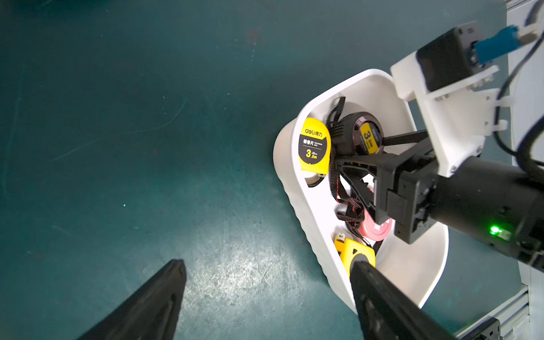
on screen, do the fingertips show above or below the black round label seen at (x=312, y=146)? below
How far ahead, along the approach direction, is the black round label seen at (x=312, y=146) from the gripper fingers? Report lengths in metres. 0.123 m
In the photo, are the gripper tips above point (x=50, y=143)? no
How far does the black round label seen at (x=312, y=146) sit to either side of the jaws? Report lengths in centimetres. 4.5 cm right
